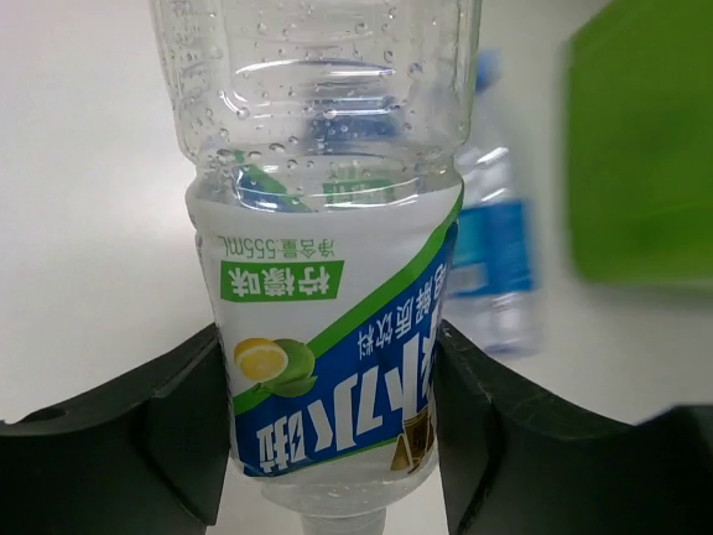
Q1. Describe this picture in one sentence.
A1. A black gripper holds an upside-down clear plastic drink bottle above a pale surface, with another bottle and a green object blurred in the background.

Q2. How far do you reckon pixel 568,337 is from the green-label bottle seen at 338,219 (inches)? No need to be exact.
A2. 14 in

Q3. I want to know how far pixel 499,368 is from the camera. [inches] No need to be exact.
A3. 4 in

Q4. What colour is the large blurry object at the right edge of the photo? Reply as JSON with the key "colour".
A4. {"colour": "green"}

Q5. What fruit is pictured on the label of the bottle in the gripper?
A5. Lemons or limes, one cut open

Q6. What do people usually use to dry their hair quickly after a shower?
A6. A hair dryer

